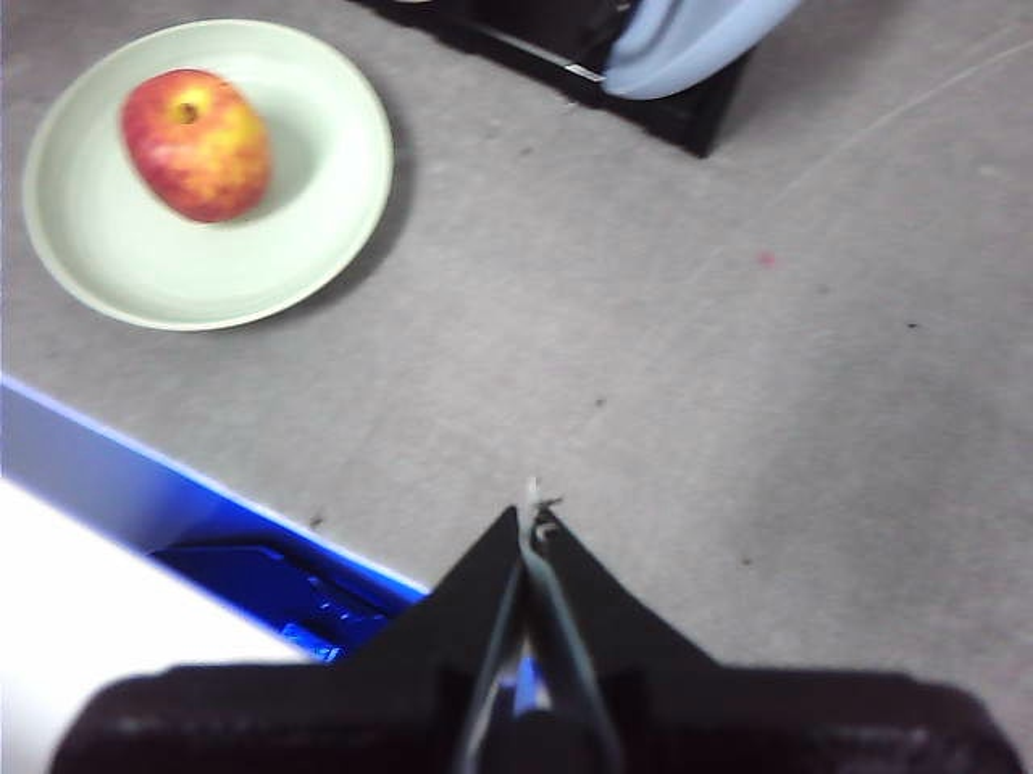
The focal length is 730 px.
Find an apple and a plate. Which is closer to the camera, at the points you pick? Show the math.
Apple: at (196, 137), depth ≈ 36.2 cm
Plate: at (149, 266), depth ≈ 40.9 cm
Depths: 36.2 < 40.9
Answer: apple
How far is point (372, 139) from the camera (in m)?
0.426
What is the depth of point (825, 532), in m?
0.384
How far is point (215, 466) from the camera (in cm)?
38.3
